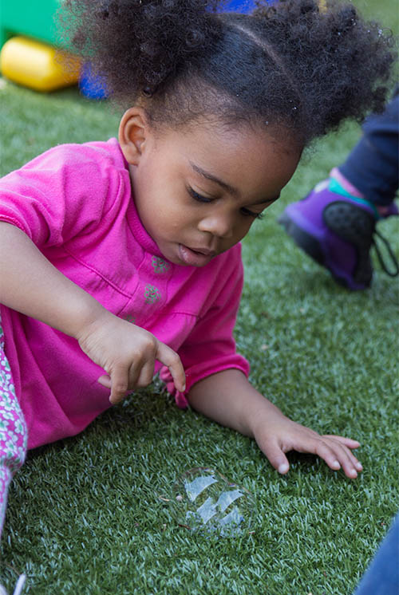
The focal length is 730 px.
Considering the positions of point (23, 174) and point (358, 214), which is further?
point (358, 214)

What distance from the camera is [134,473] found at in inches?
52.7

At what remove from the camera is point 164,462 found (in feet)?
4.55

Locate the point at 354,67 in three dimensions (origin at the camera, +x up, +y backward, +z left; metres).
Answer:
(0.45, -1.40, -0.30)

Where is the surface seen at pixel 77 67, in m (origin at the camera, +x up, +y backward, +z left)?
(0.47, -1.47, 0.25)

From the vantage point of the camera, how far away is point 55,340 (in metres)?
1.36

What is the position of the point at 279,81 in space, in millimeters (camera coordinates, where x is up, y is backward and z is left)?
(370, -1244, -138)

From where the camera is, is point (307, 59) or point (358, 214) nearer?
point (307, 59)

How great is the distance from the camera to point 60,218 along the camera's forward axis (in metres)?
1.24

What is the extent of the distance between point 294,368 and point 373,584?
0.94m

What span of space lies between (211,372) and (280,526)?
1.50 ft

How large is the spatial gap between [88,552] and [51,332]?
1.36 ft

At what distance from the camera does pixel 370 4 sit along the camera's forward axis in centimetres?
602

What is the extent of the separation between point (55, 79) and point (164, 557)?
9.82 ft

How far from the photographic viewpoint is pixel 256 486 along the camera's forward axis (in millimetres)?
1340

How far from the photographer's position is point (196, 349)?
1.66 m

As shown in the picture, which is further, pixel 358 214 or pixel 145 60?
pixel 358 214

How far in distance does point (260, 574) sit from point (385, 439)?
524 millimetres

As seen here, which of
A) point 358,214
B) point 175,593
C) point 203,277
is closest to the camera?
point 175,593

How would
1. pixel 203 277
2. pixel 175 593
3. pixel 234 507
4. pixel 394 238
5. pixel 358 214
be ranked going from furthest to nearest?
pixel 394 238 → pixel 358 214 → pixel 203 277 → pixel 234 507 → pixel 175 593

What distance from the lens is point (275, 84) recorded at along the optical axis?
1.24 meters

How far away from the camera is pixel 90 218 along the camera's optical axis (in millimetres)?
1305

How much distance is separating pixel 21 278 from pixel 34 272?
2cm
